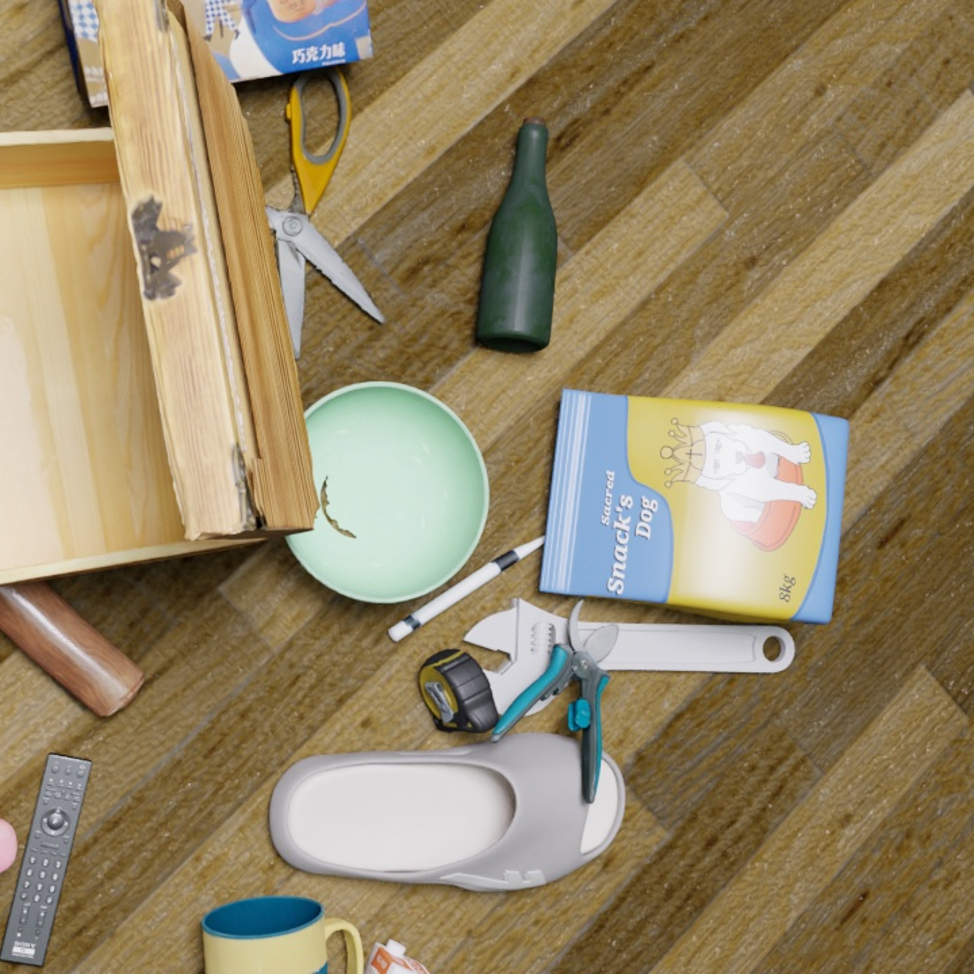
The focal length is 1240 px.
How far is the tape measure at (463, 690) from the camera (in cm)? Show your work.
Edges: (457, 648), (457, 731)
Actual size parallel to the image plane ≈ 5.9 cm
Size in pixels = 731 - 648 = 83 px
Depth = focal length · actual size / size in pixels = 1240 · 5.9 / 83 = 88.1 cm
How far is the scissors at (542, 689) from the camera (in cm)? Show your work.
Edges: (581, 602), (490, 741)
Actual size parallel to the image plane ≈ 11.8 cm
Size in pixels = √((581 - 490)² + (741 - 602)²) = 166 px
Depth = focal length · actual size / size in pixels = 1240 · 11.8 / 166 = 88.1 cm
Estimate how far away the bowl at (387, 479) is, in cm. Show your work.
Edges: (385, 381), (386, 604)
Actual size parallel to the image plane ≈ 15.7 cm
Size in pixels = √((386 - 385)² + (604 - 381)²) = 223 px
Depth = focal length · actual size / size in pixels = 1240 · 15.7 / 223 = 87.3 cm
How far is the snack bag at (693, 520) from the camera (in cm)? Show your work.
Edges: (549, 487), (841, 518)
Actual size parallel to the image plane ≈ 21.9 cm
Size in pixels = √((841 - 549)² + (518 - 487)²) = 294 px
Depth = focal length · actual size / size in pixels = 1240 · 21.9 / 294 = 92.4 cm
